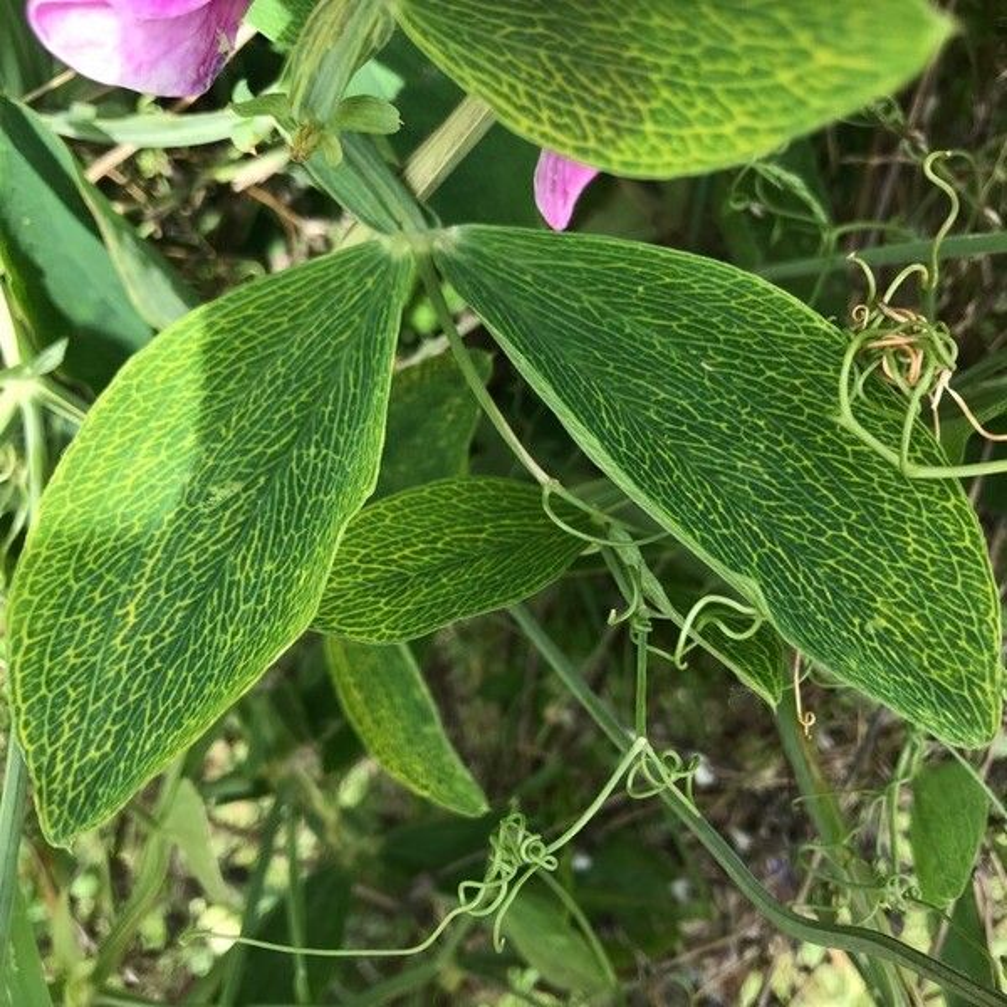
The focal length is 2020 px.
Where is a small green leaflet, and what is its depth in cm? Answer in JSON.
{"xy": [195, 524], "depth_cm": 23.5}
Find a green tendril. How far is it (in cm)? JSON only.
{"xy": [715, 620], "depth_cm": 24.8}
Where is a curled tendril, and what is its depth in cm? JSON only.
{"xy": [517, 858], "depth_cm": 26.0}
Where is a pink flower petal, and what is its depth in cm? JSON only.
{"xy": [559, 187], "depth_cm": 24.4}
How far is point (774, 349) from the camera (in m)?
0.23
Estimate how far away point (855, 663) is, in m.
0.23
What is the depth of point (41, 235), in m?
0.28
